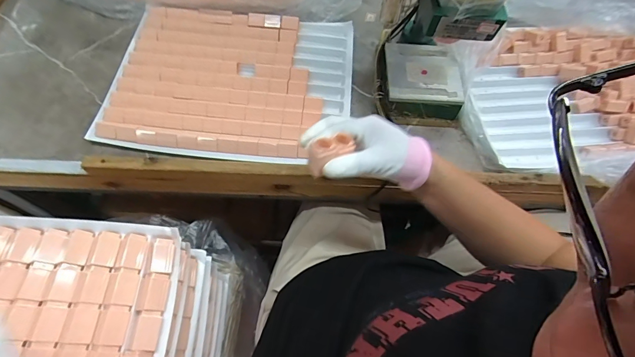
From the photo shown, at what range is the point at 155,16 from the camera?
1.999 feet

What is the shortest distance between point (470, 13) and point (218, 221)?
843mm

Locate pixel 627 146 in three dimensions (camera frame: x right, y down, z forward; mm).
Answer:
(498, -52, 542)

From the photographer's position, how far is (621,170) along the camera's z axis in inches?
20.41

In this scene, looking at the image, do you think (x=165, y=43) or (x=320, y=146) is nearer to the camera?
(x=320, y=146)

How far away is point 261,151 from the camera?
1.674ft

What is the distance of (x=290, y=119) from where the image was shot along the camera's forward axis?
537mm

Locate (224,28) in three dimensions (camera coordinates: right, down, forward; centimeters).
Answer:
(-16.9, -27.1, 61.0)

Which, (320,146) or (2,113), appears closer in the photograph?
(320,146)

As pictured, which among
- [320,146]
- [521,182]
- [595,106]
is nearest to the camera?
[320,146]

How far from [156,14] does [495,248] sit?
2.171 feet

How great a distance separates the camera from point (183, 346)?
41.8 centimetres

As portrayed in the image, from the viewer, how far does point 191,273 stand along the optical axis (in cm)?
45.1

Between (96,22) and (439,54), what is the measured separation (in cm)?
63.0

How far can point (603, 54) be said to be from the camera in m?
0.625

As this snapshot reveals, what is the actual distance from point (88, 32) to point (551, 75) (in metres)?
0.854

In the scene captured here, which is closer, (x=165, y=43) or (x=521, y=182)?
(x=521, y=182)

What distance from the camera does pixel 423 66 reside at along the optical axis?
57.0 centimetres

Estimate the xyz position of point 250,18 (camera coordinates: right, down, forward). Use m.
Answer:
(-0.125, -0.296, 0.626)

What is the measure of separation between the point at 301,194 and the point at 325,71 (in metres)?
0.225

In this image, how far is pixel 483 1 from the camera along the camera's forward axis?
40.4 centimetres

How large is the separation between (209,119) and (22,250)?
0.279 metres

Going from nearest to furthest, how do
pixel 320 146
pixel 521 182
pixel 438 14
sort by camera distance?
pixel 320 146 → pixel 438 14 → pixel 521 182
